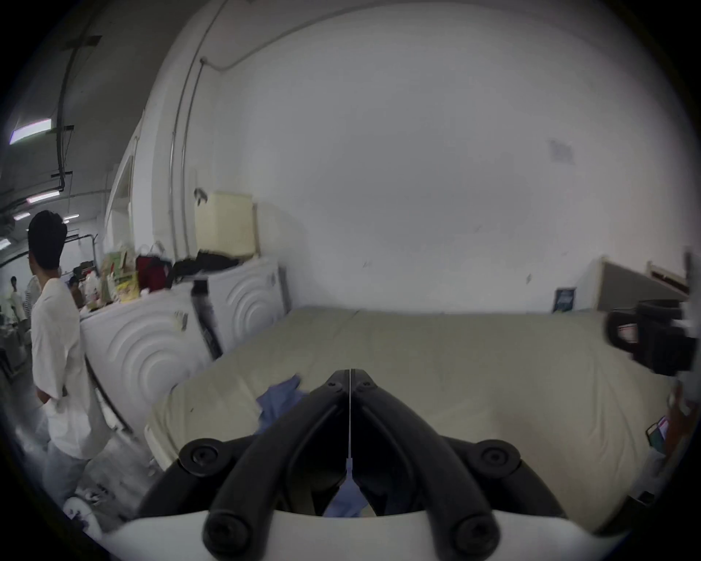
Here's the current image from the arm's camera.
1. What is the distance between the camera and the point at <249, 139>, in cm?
Estimated at 129.2 centimetres.
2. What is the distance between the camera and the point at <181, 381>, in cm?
Estimated at 62.6 centimetres.
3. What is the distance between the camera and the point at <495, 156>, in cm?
Estimated at 82.0 centimetres.
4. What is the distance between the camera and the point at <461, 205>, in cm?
Estimated at 96.9 centimetres.
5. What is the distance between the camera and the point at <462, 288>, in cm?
Estimated at 107.6 centimetres.
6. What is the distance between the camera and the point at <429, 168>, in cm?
Estimated at 97.6 centimetres.
